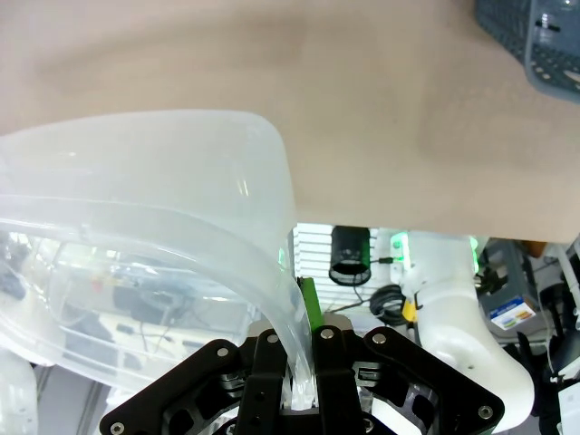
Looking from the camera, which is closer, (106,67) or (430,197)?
(106,67)

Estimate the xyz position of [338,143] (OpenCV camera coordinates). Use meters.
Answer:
(0.053, -0.087, 0.348)

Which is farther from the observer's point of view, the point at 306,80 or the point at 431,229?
the point at 431,229

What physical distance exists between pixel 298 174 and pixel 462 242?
1.166ft

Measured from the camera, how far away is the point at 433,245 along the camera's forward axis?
1.789 feet

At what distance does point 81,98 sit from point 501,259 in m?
1.805

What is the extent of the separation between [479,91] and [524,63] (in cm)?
13.2

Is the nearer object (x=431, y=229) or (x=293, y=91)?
(x=293, y=91)

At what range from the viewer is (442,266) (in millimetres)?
508

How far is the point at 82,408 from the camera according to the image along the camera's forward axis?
86.51 inches

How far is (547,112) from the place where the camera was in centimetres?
26.8

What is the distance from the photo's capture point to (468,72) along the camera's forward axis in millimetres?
264

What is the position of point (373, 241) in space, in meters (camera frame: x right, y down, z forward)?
(0.164, 0.034, 0.630)

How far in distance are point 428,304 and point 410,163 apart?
0.243m

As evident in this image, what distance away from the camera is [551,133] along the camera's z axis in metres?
0.285

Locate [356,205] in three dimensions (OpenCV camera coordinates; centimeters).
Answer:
(8.4, -2.4, 40.9)

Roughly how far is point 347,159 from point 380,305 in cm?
55.4

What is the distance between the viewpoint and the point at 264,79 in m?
0.305

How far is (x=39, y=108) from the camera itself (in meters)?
0.346

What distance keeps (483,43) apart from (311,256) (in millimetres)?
563

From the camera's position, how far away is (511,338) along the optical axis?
206.4 centimetres

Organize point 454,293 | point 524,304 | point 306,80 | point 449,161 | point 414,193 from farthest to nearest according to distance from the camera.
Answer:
point 524,304, point 454,293, point 414,193, point 449,161, point 306,80

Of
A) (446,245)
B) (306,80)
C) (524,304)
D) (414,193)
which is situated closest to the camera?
(306,80)
